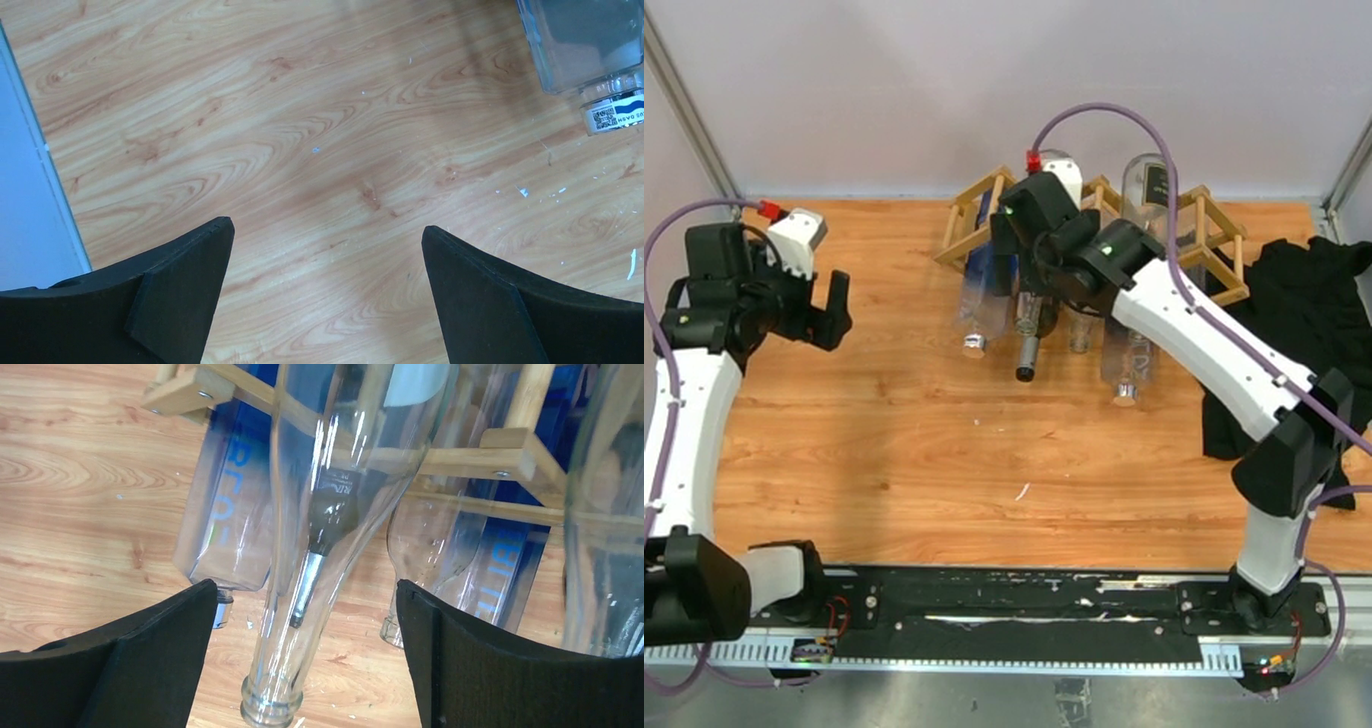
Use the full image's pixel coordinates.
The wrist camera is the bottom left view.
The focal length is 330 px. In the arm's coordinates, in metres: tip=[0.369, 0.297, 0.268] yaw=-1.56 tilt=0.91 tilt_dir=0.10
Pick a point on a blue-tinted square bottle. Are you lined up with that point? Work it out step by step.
Blue-tinted square bottle: pixel (228, 508)
Where the gripper would land if lowered vertically: (306, 586)
Offset right in the image ~ -0.063 m
Offset up in the image ~ 0.047 m
Image right, in the arm's axes = (cos(yaw), sin(yaw)) = (cos(-1.56), sin(-1.56)) = (0.011, -1.000)
Image up, in the arm's axes = (-sin(yaw), cos(yaw)) = (1.000, 0.011)
Move = offset right * image right + offset up * image up = -0.063 * (0.011, -1.000) + 0.047 * (1.000, 0.011) = (0.046, 0.064) m
Goal = tip + move = (0.369, 0.297) + (0.046, 0.064) = (0.415, 0.361) m
Length of the move = sqrt(0.046**2 + 0.064**2) = 0.079 m
Lined up (within 0.02 m)? 0.079 >= 0.02, so no
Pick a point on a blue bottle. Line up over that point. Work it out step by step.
Blue bottle: pixel (509, 561)
Where the gripper would land if lowered vertically: (306, 586)
Offset right in the image ~ 0.173 m
Offset up in the image ~ 0.008 m
Image right, in the arm's axes = (cos(yaw), sin(yaw)) = (cos(-1.56), sin(-1.56)) = (0.011, -1.000)
Image up, in the arm's axes = (-sin(yaw), cos(yaw)) = (1.000, 0.011)
Move = offset right * image right + offset up * image up = 0.173 * (0.011, -1.000) + 0.008 * (1.000, 0.011) = (0.010, -0.173) m
Goal = tip + move = (0.369, 0.297) + (0.010, -0.173) = (0.379, 0.124) m
Length of the move = sqrt(0.010**2 + (-0.173)**2) = 0.173 m
Lined up already (within 0.02 m)? 0.173 >= 0.02, so no
